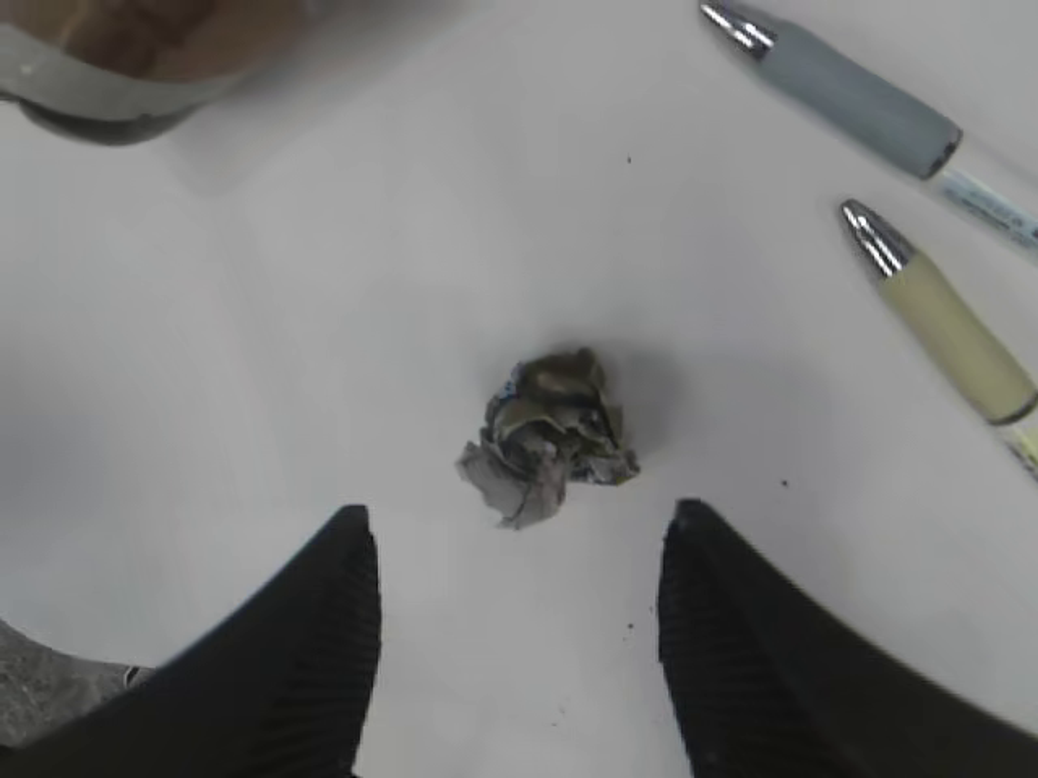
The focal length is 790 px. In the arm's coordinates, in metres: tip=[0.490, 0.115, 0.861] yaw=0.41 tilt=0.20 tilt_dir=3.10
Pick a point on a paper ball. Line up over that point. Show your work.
Paper ball: pixel (550, 438)
Going straight down, the gripper lands at: (549, 410)
Error right in the image ≈ 0.001 m
Error up in the image ≈ -0.005 m
Image right, in the arm's axes = (cos(yaw), sin(yaw)) = (cos(0.41), sin(0.41)) = (0.917, 0.399)
Image up, in the arm's axes = (-sin(yaw), cos(yaw)) = (-0.399, 0.917)
Move = error right × image right + error up × image up = 0.001 × (0.917, 0.399) + (-0.005) × (-0.399, 0.917) = (0.003, -0.004) m
Goal = tip + move = (0.490, 0.115) + (0.003, -0.004) = (0.493, 0.111) m
Distance to move = √(0.003² + (-0.004)²) = 0.005 m
Already lined up (within 0.02 m)? 0.005 < 0.02, so yes
